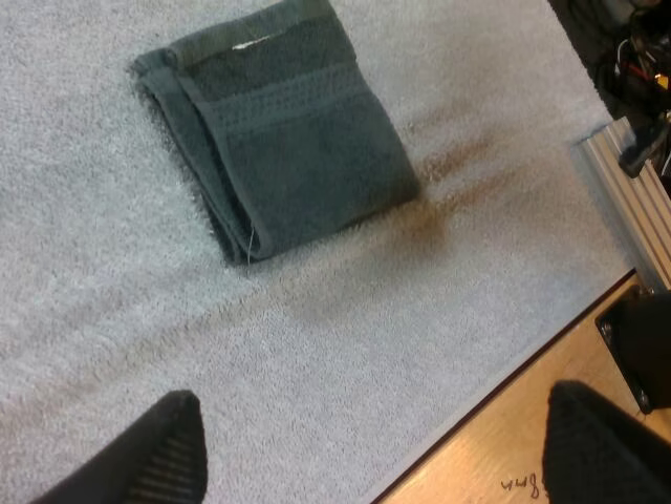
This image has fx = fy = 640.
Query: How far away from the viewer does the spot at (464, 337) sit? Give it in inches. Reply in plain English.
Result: The spot at (464, 337) sits 18.0 in from the camera.
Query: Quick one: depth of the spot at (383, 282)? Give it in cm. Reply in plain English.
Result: Along the camera's viewing axis, the spot at (383, 282) is 43.1 cm out.
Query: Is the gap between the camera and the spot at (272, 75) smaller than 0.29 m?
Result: no
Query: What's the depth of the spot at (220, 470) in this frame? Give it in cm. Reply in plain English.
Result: In camera coordinates, the spot at (220, 470) has a depth of 34.0 cm.
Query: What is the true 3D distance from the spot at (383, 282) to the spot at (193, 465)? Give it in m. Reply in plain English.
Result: Going straight from the spot at (383, 282) to the spot at (193, 465) covers 0.340 m.
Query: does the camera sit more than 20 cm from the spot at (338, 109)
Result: yes
